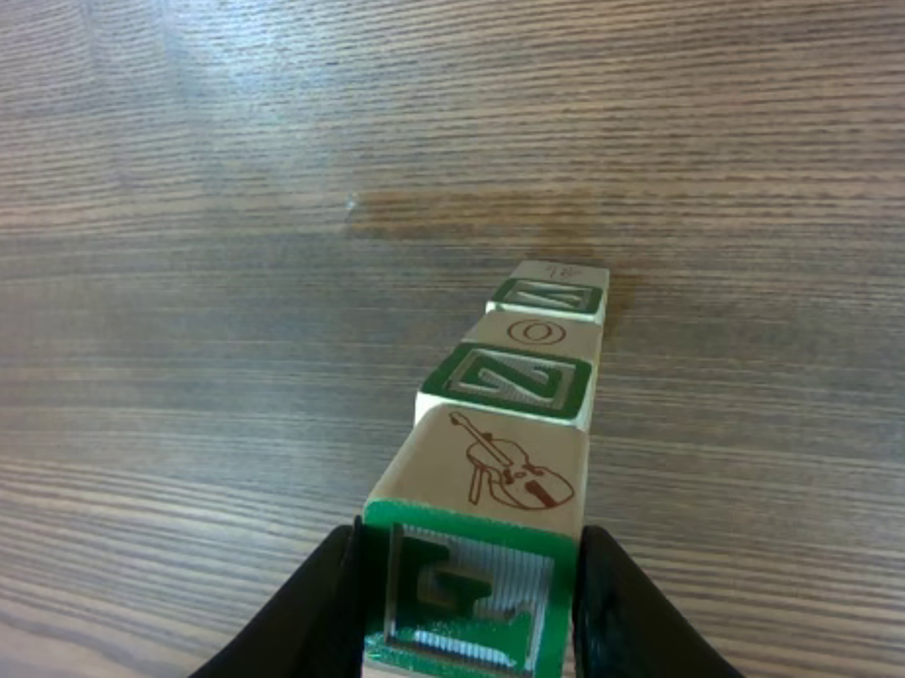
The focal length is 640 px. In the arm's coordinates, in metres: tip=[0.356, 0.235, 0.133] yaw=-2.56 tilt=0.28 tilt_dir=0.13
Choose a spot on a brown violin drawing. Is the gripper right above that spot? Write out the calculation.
Brown violin drawing: at (527, 488)
Where the gripper would land: (470, 556)
Error right in the image: about 0.009 m
Error up in the image: about 0.011 m
Image right, in the arm's axes = (cos(yaw), sin(yaw)) = (cos(-2.56), sin(-2.56)) = (-0.836, -0.549)
Image up, in the arm's axes = (-sin(yaw), cos(yaw)) = (0.549, -0.836)
Move = error right * image right + error up * image up = 0.009 * (-0.836, -0.549) + 0.011 * (0.549, -0.836) = (-0.001, -0.014) m
New position = tip + move = (0.356, 0.235) + (-0.001, -0.014) = (0.355, 0.221) m
Distance to move = sqrt((-0.001)^2 + (-0.014)^2) = 0.014 m
Lined up (within 0.02 m)? 0.014 < 0.02, so yes
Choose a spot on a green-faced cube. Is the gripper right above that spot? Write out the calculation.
Green-faced cube: at (475, 500)
Where the gripper would land: (470, 556)
Error right in the image: about 0.002 m
Error up in the image: about 0.012 m
Image right, in the arm's axes = (cos(yaw), sin(yaw)) = (cos(-2.56), sin(-2.56)) = (-0.836, -0.549)
Image up, in the arm's axes = (-sin(yaw), cos(yaw)) = (0.549, -0.836)
Move = error right * image right + error up * image up = 0.002 * (-0.836, -0.549) + 0.012 * (0.549, -0.836) = (0.005, -0.011) m
New position = tip + move = (0.356, 0.235) + (0.005, -0.011) = (0.361, 0.224) m
Distance to move = sqrt(0.005^2 + (-0.011)^2) = 0.012 m
Lined up (within 0.02 m)? 0.012 < 0.02, so yes
